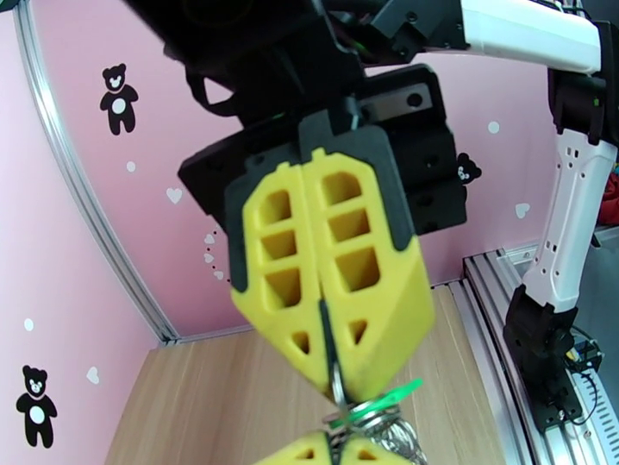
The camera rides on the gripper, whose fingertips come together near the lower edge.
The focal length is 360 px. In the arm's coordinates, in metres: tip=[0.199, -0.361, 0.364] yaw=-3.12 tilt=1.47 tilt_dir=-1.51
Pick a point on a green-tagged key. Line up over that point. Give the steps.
Green-tagged key: pixel (382, 400)
Going straight down, the gripper lands at: (344, 448)
Error right in the image: about 0.014 m
Error up in the image: about 0.003 m
Image right, in the arm's axes = (cos(yaw), sin(yaw)) = (cos(-3.12), sin(-3.12)) = (-1.000, -0.022)
Image up, in the arm's axes = (-sin(yaw), cos(yaw)) = (0.022, -1.000)
Move = error right * image right + error up * image up = 0.014 * (-1.000, -0.022) + 0.003 * (0.022, -1.000) = (-0.014, -0.003) m
New position = tip + move = (0.199, -0.361) + (-0.014, -0.003) = (0.185, -0.364) m
Distance to move = sqrt((-0.014)^2 + (-0.003)^2) = 0.014 m
Lined up already (within 0.02 m)? 0.014 < 0.02, so yes
